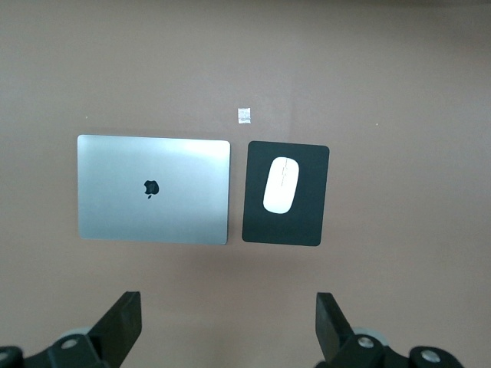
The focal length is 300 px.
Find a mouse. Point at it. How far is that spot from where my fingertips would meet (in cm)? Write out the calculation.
Where the fingertips would meet: at (229, 299), depth ~ 16.4 cm
Mouse: at (281, 185), depth ~ 60.6 cm
Ahead = object depth - fingertip depth = 60.6 - 16.4 = 44.2 cm
Right of the fingertips ~ 7.9 cm
Down from the fingertips ~ -6.5 cm
Distance = sqrt(ahead**2 + right**2 + down**2) = sqrt(44.2**2 + 7.9**2 + (-6.5)**2) = 45.4 cm
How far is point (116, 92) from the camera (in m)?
0.586
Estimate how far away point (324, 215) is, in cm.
61.2
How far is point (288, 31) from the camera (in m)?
0.572
